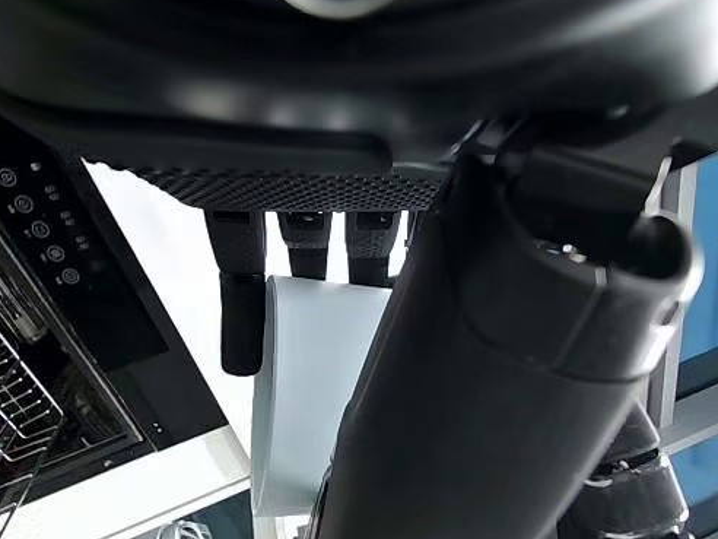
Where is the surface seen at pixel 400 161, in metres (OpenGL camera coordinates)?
(0.006, 0.015, -0.065)

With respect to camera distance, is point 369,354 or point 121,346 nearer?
point 369,354

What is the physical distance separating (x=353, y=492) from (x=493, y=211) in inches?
2.45

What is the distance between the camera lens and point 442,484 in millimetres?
79

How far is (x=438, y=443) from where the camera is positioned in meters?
0.076

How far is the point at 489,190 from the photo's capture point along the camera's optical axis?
0.065 m

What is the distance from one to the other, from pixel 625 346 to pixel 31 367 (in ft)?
2.038

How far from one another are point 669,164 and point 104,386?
0.574 m

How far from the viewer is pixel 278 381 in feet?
0.473

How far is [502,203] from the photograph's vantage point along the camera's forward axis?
0.212 ft

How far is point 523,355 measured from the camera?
6.8 cm

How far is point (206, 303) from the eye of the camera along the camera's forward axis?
47.0 centimetres

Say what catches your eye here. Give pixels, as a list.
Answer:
- mug [301, 387]

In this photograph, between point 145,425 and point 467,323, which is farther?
point 145,425

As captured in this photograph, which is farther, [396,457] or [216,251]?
[216,251]

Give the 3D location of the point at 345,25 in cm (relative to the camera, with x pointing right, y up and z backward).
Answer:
(-0.2, 2.5, -4.8)

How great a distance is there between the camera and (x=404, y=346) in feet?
0.252

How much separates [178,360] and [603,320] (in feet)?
1.716
